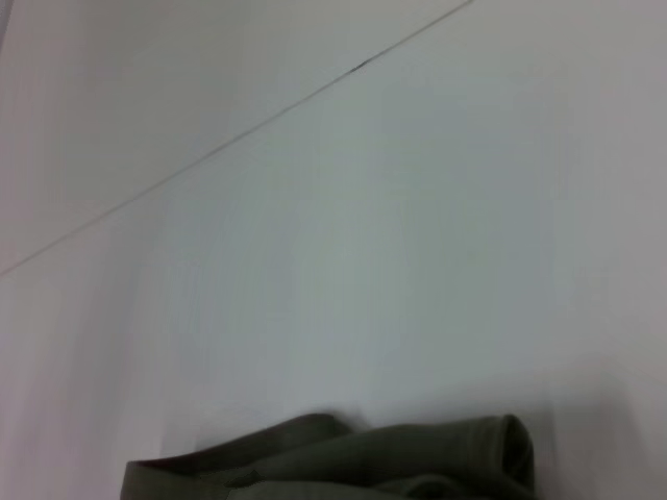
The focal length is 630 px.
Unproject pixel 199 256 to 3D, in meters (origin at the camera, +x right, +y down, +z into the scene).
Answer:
(-0.098, 0.003, 0.440)

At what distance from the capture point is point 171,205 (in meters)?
0.487

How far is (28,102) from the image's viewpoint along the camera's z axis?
80.9 cm

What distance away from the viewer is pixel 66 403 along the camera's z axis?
19.73 inches

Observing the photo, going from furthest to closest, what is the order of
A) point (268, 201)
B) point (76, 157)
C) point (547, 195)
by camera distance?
1. point (76, 157)
2. point (268, 201)
3. point (547, 195)

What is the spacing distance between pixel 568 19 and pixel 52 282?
0.495m

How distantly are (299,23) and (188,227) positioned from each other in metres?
0.166

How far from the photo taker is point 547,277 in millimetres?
260

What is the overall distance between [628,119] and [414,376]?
0.465ft

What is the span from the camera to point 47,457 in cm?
49.4

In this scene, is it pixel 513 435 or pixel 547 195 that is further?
pixel 547 195

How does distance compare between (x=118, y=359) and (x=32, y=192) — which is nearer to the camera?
(x=118, y=359)

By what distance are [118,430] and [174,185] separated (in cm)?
18.5

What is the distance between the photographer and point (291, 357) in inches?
13.61

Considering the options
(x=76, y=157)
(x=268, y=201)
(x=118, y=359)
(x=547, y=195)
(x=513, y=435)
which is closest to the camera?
(x=513, y=435)

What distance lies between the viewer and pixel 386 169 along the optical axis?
0.343 metres

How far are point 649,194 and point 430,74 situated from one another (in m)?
0.142

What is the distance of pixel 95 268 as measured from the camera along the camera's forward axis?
1.773 ft

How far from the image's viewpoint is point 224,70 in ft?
1.629

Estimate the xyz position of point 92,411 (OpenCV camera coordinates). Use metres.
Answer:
(-0.182, 0.118, 0.469)

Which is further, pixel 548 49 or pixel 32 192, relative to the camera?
pixel 32 192

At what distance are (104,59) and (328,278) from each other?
463mm

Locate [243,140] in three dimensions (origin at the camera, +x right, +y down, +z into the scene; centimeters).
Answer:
(-6.8, -8.0, 44.9)
